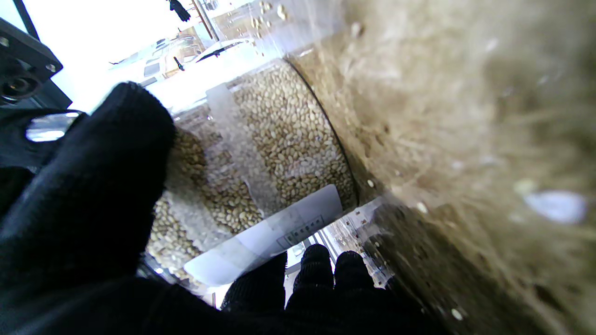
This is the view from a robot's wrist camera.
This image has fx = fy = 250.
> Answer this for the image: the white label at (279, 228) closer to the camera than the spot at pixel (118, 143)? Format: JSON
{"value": false}
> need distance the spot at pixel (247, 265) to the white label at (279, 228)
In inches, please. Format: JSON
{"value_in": 0.8}
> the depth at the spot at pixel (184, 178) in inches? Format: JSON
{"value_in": 3.2}
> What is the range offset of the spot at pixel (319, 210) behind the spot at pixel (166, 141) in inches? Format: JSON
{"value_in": 0.8}
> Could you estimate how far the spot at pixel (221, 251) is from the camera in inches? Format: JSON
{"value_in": 3.4}
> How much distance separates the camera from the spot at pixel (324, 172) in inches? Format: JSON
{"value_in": 3.4}
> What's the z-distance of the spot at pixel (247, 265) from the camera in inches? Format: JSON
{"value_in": 3.8}
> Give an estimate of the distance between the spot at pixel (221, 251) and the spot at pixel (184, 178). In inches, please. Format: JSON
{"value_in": 1.1}
